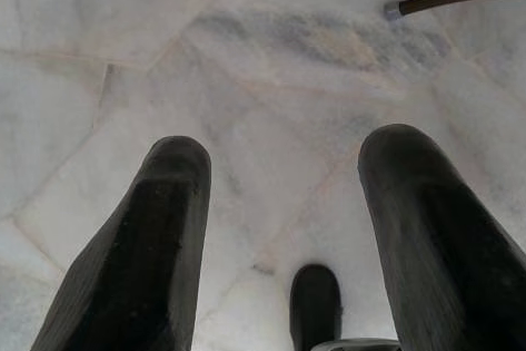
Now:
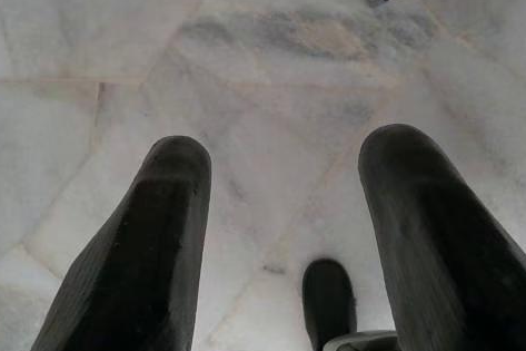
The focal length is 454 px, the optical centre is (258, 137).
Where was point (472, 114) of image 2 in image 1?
[475, 136]
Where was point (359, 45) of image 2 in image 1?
[372, 56]
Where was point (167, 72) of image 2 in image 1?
[177, 62]
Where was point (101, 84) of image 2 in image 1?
[110, 65]
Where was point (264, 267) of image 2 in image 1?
[253, 267]
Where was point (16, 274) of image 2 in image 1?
[2, 247]
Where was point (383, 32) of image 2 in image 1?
[396, 46]
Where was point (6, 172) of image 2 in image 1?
[3, 143]
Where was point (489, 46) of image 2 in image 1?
[499, 71]
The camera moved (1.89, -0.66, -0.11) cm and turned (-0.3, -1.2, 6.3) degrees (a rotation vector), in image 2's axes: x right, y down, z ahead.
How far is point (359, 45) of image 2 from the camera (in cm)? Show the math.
In image 1: (372, 56)
Lens distortion: small
Corrected for the turn = (372, 56) rotated by (0.3, 1.2, -6.3) degrees = (372, 40)
Disparity in x = 372 - 359 = 13 px
Pixels from centre = 372 - 258 = 114 px
Depth = (focal length × move right - pixels from centre × move ahead) / disparity = (454 × 1.89 - 114 × (-0.11)) / 13 = (858.06 - (-12.54)) / 13 = 870.6 / 13 = 67.0 cm
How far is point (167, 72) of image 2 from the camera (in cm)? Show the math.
In image 1: (177, 62)
Lens distortion: small
Corrected for the turn = (177, 62) rotated by (0.3, 1.2, -6.3) degrees = (179, 69)
Disparity in x = 179 - 167 = 12 px
Pixels from centre = 179 - 258 = -79 px
Depth = (focal length × move right - pixels from centre × move ahead) / disparity = (454 × 1.89 - (-79) × (-0.11)) / 12 = (858.06 - 8.69) / 12 = 849.37 / 12 = 70.8 cm
